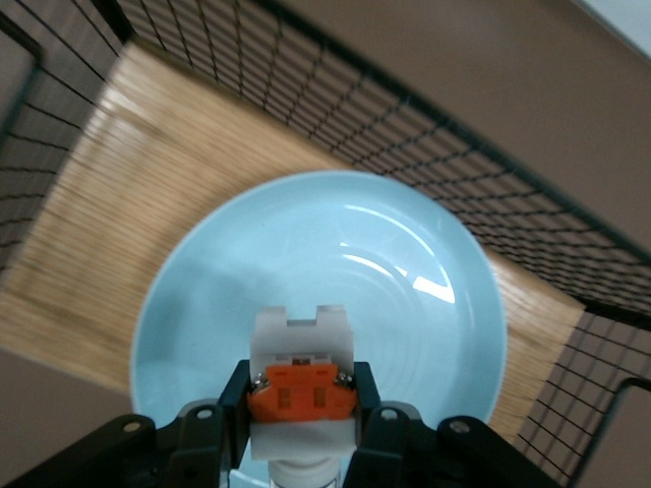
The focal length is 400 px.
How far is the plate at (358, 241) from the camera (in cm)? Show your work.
True size: about 17.5 cm
Edges: (147, 298), (500, 299)
Size in pixels = sqrt((500 - 147)^2 + (299 - 298)^2) = 353 px
Distance = focal length * true size / size in pixels = 400 * 17.5 / 353 = 19.8 cm
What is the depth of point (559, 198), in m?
0.12
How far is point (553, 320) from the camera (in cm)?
23.8
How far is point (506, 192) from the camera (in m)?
0.14
